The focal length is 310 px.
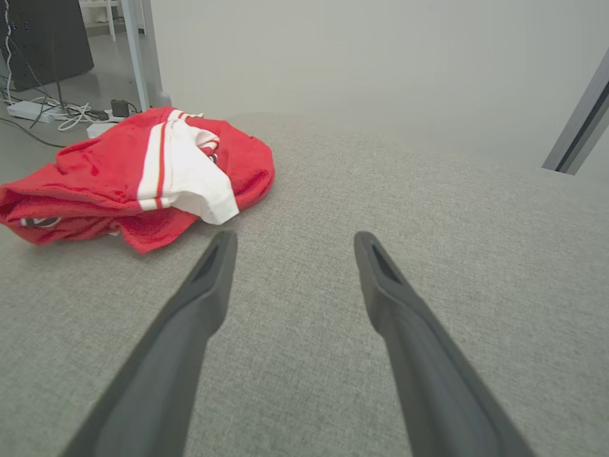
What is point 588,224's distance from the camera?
0.274m

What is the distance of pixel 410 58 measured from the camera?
2.056ft

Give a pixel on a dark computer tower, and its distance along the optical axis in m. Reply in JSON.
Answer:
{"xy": [37, 31], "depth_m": 1.411}

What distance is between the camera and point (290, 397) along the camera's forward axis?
156 mm

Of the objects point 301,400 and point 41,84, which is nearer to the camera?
point 301,400

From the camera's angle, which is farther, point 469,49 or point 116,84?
point 116,84

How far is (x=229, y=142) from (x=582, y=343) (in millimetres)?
289

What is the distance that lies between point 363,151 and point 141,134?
237 millimetres

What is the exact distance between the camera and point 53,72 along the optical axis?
1576 mm

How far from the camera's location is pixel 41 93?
153.2 cm

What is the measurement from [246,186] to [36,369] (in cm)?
17.4

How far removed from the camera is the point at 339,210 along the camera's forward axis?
26.6 cm

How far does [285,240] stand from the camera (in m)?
0.235

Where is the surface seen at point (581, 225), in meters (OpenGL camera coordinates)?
(0.252, 0.003, -0.273)

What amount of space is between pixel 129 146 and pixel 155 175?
57 mm

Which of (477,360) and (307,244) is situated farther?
(307,244)

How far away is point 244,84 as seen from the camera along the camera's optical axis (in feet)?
2.570

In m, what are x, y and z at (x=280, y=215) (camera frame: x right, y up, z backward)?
(-0.020, 0.011, -0.257)
